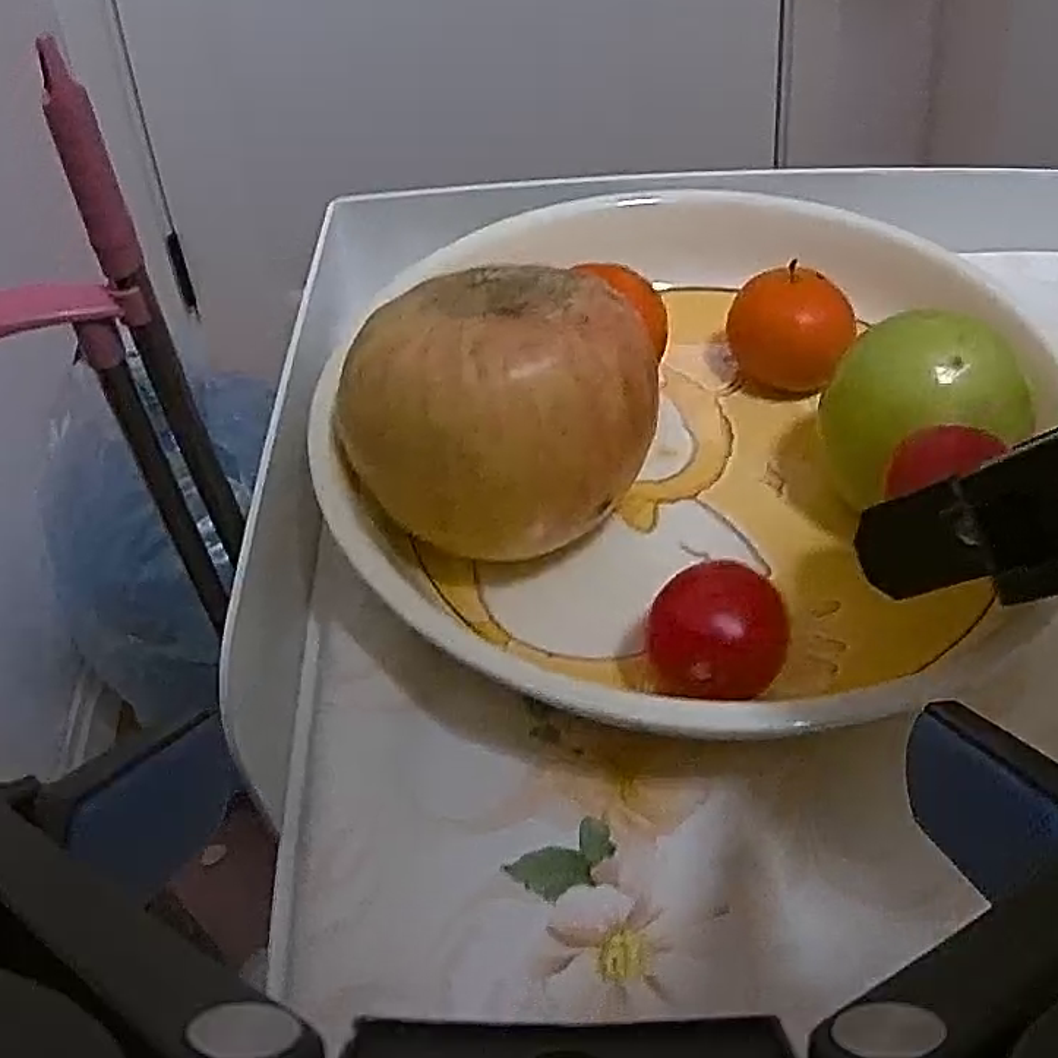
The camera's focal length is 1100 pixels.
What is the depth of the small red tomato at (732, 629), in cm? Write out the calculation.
Real size ≈ 3.0 cm
Endpoints: (647, 629), (789, 629)
Size in the image = 789 - 647 = 142 px
Depth = focal length * real size / size in the image = 1100 * 3.0 / 142 = 23.2 cm
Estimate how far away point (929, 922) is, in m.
0.20
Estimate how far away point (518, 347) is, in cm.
22.7
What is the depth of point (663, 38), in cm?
118.0
